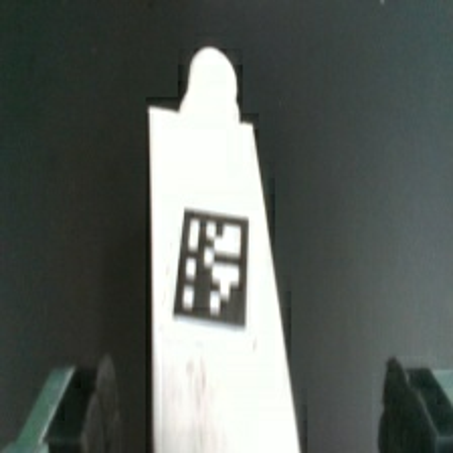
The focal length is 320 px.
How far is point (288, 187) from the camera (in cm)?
14.4
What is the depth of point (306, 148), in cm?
15.1
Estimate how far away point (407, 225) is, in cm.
13.9
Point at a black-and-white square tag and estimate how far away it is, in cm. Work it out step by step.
Pixel: (211, 286)
Endpoints: (178, 264), (245, 270)
Apparent size = sqrt((245 - 178)^2 + (270 - 264)^2) = 67 px
Actual size ≈ 1.9 cm
Distance = focal length * actual size / apparent size = 320 * 1.9 / 67 = 9.1 cm
